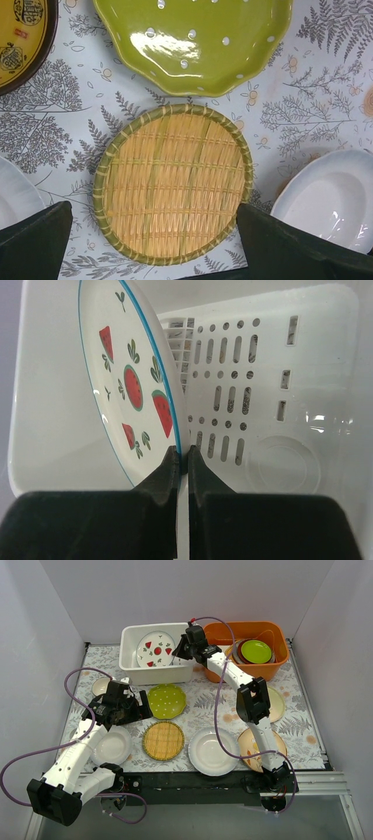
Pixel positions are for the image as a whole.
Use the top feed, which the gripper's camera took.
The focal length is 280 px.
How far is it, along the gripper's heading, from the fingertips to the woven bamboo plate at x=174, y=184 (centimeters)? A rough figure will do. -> 11 centimeters.
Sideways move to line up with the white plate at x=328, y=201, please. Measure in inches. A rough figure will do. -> Right by 9 inches.
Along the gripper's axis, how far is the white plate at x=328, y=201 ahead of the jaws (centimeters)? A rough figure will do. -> 14 centimeters.
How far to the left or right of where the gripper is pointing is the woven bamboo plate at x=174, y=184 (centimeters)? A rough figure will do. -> Right by 2 centimeters.
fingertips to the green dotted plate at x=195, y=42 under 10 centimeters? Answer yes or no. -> No.
